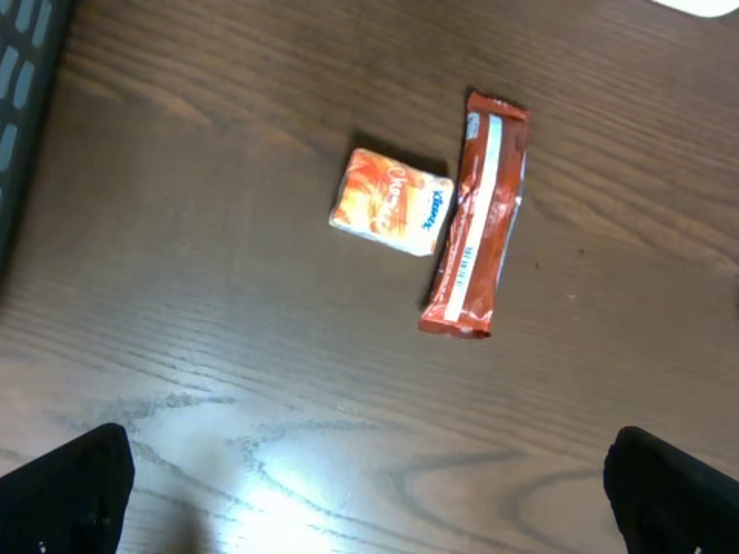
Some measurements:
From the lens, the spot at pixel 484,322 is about 353 millimetres away.
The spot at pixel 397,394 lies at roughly 373 millimetres from the camera.
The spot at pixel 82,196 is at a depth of 334 millimetres.
